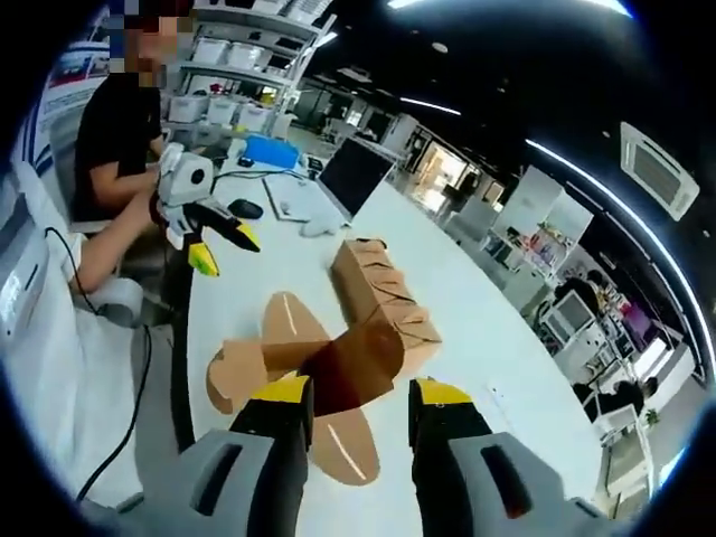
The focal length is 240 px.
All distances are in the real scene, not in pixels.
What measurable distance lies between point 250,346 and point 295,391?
0.563 ft

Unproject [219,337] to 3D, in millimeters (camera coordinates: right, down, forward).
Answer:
(-215, 104, 302)

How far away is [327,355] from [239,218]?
453mm

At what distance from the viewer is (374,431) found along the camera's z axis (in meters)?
0.293

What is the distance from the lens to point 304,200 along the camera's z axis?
0.774 m

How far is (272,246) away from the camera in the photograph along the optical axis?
52.9 cm

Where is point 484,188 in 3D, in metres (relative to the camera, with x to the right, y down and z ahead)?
(2.809, -1.836, 4.614)

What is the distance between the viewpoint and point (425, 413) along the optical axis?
0.075m

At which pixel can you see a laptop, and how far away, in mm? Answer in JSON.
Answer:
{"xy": [348, 175], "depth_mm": 821}

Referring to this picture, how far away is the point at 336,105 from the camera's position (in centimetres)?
477.4

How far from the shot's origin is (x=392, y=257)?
2.462 feet

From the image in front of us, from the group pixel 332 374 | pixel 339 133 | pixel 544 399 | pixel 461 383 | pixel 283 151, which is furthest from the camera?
pixel 339 133

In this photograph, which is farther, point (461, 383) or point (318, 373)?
point (461, 383)

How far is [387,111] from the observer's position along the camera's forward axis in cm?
478.0

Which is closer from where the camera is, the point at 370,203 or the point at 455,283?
the point at 455,283

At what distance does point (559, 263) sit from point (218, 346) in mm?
4190

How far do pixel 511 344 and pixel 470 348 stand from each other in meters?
0.264

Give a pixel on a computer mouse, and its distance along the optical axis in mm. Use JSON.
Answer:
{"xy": [244, 207], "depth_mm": 556}

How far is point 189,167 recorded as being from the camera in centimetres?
22.6
